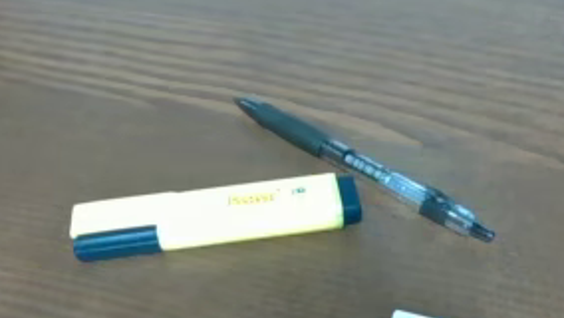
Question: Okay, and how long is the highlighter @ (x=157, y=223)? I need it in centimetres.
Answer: approx. 11.6 centimetres

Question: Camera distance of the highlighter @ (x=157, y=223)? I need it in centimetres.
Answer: approx. 25.8 centimetres

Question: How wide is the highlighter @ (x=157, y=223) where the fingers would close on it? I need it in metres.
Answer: approx. 0.022 metres

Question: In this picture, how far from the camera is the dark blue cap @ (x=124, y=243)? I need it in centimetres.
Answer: approx. 25.6 centimetres

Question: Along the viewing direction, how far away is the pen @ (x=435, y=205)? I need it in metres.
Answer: approx. 0.279 metres

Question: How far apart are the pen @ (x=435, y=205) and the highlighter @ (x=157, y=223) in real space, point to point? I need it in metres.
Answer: approx. 0.115 metres

